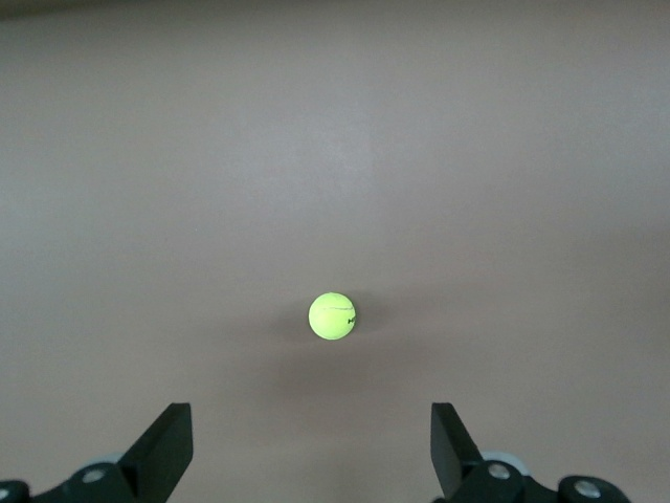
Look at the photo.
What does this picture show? A yellow-green tennis ball sits on a plain greyish surface, with two black gripper fingers reaching in from the bottom corners.
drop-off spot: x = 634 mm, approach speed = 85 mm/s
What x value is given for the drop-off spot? The drop-off spot's x value is 634 mm.
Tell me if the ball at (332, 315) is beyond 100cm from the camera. no
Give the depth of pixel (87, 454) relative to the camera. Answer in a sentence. That's 62.3cm.
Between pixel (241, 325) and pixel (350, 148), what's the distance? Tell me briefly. Roughly 30.7cm.
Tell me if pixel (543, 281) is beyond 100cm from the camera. no
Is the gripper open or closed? The gripper is open.
